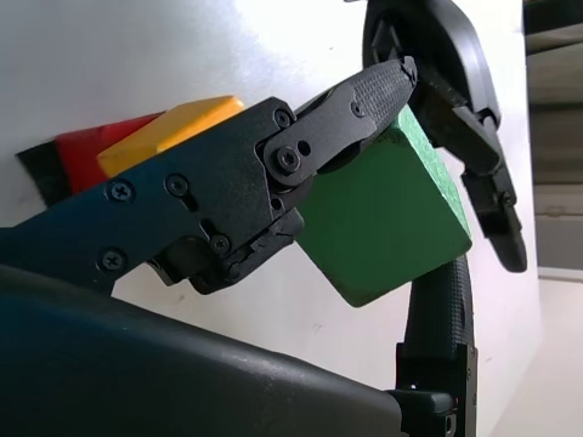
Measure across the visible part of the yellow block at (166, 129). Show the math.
True span ~ 6.3 cm
Edges: (100, 163), (234, 96)
Span in pixels = sqrt((234 - 100)**2 + (163 - 96)**2) = 150 px
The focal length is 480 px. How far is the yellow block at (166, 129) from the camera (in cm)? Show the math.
Depth = focal length * true span / span in pixels = 480 * 6.3 / 150 = 20.2 cm
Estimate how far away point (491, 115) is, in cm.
26.4
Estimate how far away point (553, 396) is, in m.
0.802
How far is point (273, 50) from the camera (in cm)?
33.8
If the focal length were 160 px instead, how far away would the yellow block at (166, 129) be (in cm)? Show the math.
Depth = focal length * true span / span in pixels = 160 * 6.3 / 150 = 6.7 cm
